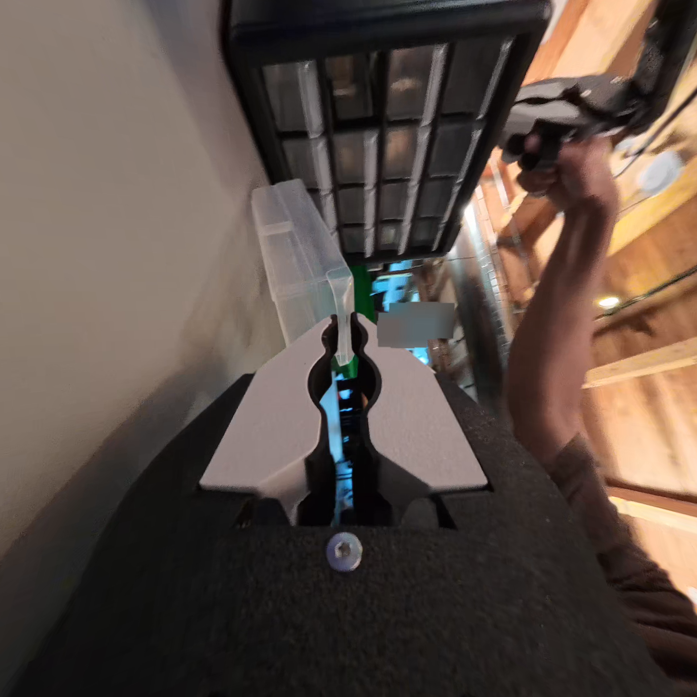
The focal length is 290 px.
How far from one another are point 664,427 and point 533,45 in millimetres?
3883

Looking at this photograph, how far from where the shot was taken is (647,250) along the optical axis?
2.698 meters

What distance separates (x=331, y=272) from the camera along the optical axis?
143 millimetres

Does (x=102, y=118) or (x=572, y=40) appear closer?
(x=102, y=118)

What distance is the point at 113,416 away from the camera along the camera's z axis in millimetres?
80

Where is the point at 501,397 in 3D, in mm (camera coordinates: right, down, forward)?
(2150, 693, 4118)

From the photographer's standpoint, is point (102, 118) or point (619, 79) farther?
point (619, 79)

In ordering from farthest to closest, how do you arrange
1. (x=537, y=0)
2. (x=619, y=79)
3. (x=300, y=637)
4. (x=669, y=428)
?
(x=669, y=428), (x=619, y=79), (x=537, y=0), (x=300, y=637)

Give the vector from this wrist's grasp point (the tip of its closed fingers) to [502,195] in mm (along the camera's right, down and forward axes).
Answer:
(2365, -2339, 4345)

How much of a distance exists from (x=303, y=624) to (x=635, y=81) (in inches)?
19.62

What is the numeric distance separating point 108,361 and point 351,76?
0.843 ft

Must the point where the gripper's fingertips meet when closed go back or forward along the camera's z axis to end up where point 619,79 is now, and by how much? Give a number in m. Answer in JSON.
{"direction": "forward", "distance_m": 0.154}

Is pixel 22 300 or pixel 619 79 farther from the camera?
pixel 619 79

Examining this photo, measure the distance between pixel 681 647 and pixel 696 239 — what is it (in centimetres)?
338.9

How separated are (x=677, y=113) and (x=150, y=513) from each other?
3901 mm

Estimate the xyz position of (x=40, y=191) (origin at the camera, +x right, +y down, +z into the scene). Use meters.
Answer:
(-0.070, -0.036, 0.067)

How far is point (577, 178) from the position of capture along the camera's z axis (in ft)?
1.097

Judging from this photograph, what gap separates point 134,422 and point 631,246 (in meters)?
4.058

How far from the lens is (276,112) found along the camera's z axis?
237 millimetres

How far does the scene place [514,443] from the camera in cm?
7.3

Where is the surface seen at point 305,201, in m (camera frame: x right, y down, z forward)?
(-0.028, -0.096, 0.191)

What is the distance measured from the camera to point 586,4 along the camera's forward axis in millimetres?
3081

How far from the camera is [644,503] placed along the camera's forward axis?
262.6 cm

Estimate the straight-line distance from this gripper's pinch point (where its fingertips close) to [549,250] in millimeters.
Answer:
4939

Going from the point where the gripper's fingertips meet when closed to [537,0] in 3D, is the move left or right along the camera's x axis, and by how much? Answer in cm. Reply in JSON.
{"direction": "right", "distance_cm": 11.5}

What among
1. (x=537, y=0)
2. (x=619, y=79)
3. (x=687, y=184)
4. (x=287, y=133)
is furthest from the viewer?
(x=687, y=184)

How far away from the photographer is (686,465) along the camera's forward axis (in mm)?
2553
